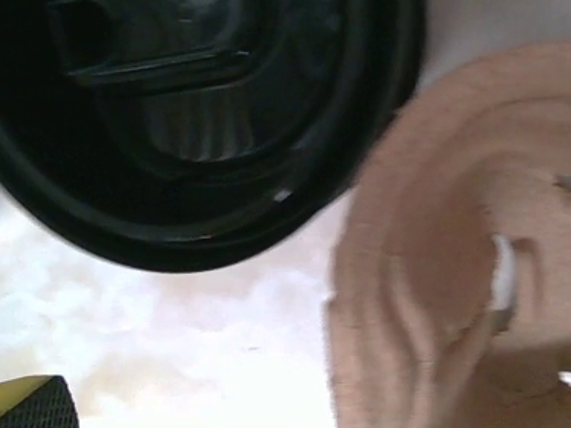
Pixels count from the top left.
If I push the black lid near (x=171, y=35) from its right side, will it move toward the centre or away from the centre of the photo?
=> Away from the centre.
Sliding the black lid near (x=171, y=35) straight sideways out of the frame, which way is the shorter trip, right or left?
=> Left.
